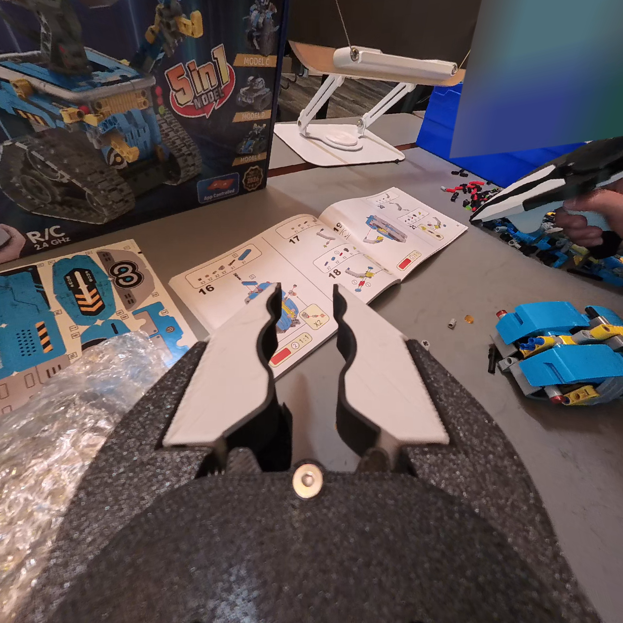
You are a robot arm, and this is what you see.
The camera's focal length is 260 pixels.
| camera-nearest of point (x=359, y=124) and the partly built blue model near (x=566, y=354) | partly built blue model near (x=566, y=354) |
| the toy box near (x=118, y=118) observed depth (cm) | 19.2 |
| the white stand near (x=347, y=141)/the crinkled plastic bag near (x=50, y=421) farther from lens | white stand |
| depth reading for the booklet near (x=320, y=256) (cm) | 25.4 |
| depth reading for the blue bin near (x=438, y=138) (cm) | 53.6 |
| depth to the sticker sheet near (x=67, y=303) (cm) | 19.4 |
| farther from lens, point (x=599, y=453) or point (x=489, y=297) | point (x=489, y=297) |
